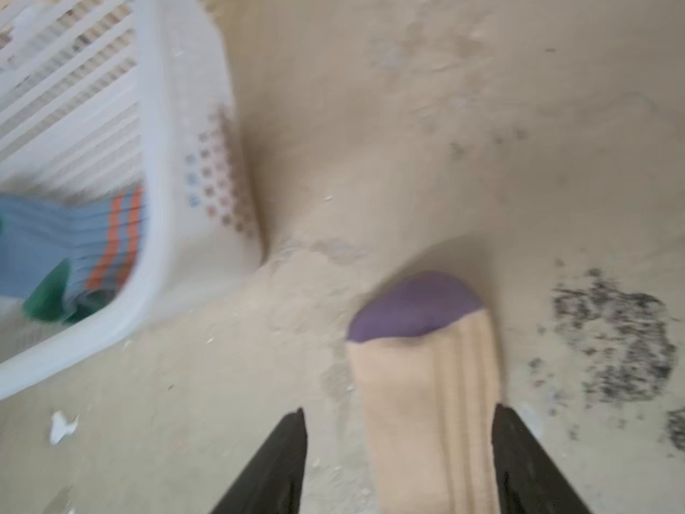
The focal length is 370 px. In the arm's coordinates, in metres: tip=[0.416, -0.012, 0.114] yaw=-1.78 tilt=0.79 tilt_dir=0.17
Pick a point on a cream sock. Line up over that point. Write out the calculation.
Cream sock: at (432, 407)
Where the gripper would land: (465, 383)
Offset right in the picture ≈ -0.018 m
Offset up in the picture ≈ -0.013 m
Picture right, in the arm's axes = (cos(yaw), sin(yaw)) = (cos(-1.78), sin(-1.78)) = (-0.208, -0.978)
Picture up, in the arm's axes = (-sin(yaw), cos(yaw)) = (0.978, -0.208)
Move = offset right × picture right + offset up × picture up = -0.018 × (-0.208, -0.978) + (-0.013) × (0.978, -0.208) = (-0.009, 0.020) m
New position = tip + move = (0.416, -0.012) + (-0.009, 0.020) = (0.407, 0.008) m
Length of the move = √((-0.009)² + 0.020²) = 0.022 m
Lined up already (within 0.02 m)? 0.022 ≥ 0.02, so no
